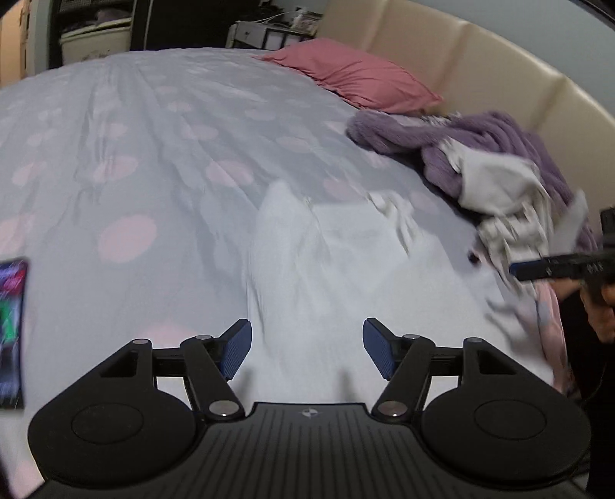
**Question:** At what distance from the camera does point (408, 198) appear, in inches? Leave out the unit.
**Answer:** 18.8

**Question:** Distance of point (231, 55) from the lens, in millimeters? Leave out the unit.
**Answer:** 1075

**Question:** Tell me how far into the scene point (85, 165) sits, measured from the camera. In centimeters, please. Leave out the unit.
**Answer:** 33.2

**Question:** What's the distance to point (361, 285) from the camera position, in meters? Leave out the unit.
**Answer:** 0.301

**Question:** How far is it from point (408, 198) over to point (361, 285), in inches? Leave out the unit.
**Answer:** 9.9

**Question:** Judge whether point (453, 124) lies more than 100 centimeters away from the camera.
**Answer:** No.

